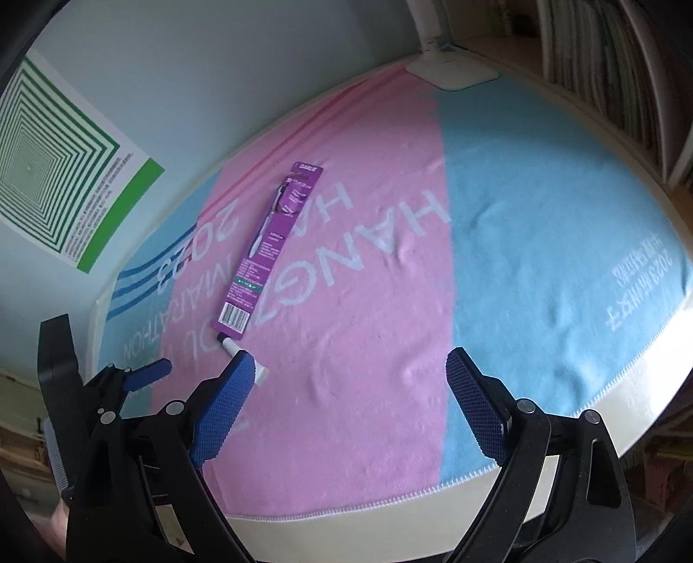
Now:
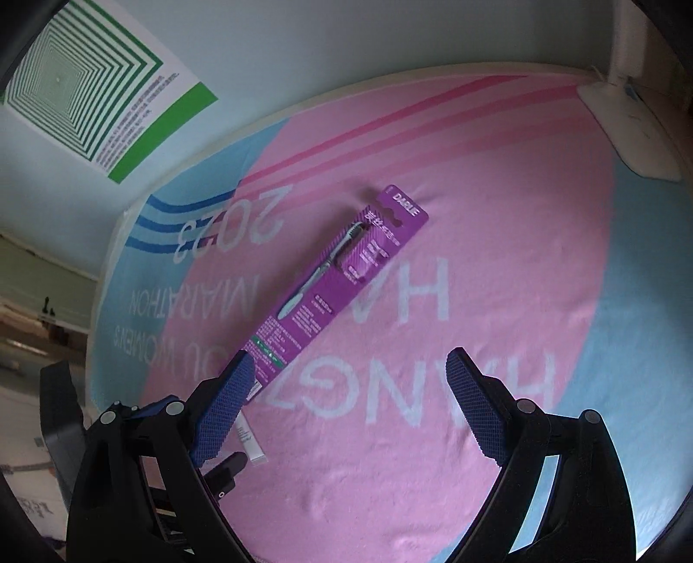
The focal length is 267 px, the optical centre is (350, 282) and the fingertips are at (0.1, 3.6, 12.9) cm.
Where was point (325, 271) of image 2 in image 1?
[272, 217]
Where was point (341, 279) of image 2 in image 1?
[282, 217]
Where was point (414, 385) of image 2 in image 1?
[348, 246]
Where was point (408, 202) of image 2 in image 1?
[309, 166]
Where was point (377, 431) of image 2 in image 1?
[338, 287]
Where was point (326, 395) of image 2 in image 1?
[295, 287]
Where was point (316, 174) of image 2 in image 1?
[252, 185]
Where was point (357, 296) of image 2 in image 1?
[295, 223]
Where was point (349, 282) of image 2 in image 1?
[288, 217]
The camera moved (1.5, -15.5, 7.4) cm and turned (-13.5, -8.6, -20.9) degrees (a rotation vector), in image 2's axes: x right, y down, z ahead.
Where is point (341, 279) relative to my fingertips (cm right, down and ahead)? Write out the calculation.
In image 1: (282, 217)
Lens distortion: small
With the camera's turn undone = (282, 217) rotated by (13.5, 8.6, 20.9) degrees = (360, 133)
Disparity in y = 133 − 279 = -146 px
Pixels from centre = 133 − 282 = -149 px
Depth = (focal length × move down − pixels from centre × move ahead) / disparity = (267 × (-15.5) − (-149) × 7.4) / (-146) = (-4138.5 − (-1102.6)) / (-146) = -3035.9 / (-146) = 20.8 cm
Right of the camera = (x − centre x) × depth / focal length = (341 − 350) × 20.8 / 267 = -0.7 cm
Down from the camera = (y − centre y) × depth / focal length = (279 − 282) × 20.8 / 267 = -0.2 cm
From the fingertips = (right, down, depth) − fingertips = (-0.7, -0.2, 20.8) − (0.1, 3.6, 12.9) = (-0.8, -3.8, 7.9) cm
Between the fingers? no
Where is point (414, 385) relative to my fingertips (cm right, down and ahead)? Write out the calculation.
In image 1: (348, 246)
Lens distortion: small
With the camera's turn undone = (348, 246) rotated by (13.5, 8.6, 20.9) degrees = (415, 188)
Disparity in y = 188 − 385 = -197 px
Pixels from centre = 188 − 282 = -94 px
Depth = (focal length × move down − pixels from centre × move ahead) / disparity = (267 × (-15.5) − (-94) × 7.4) / (-197) = (-4138.5 − (-695.6)) / (-197) = -3442.9 / (-197) = 17.5 cm
Right of the camera ≈ 4.6 cm
Down from the camera ≈ 7.3 cm
From the fingertips = (right, down, depth) − fingertips = (4.6, 7.3, 17.5) − (0.1, 3.6, 12.9) = (4.5, 3.7, 4.6) cm
Between the fingers? no
